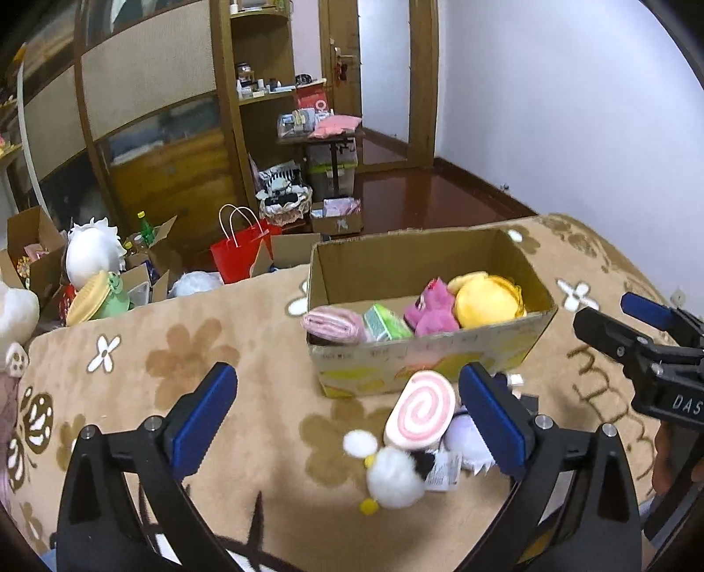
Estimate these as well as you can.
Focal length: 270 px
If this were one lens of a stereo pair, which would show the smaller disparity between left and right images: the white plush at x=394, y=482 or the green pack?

the green pack

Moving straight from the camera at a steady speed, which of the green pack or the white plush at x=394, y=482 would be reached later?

the green pack

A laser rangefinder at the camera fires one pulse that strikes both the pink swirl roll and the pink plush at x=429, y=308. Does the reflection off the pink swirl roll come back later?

no

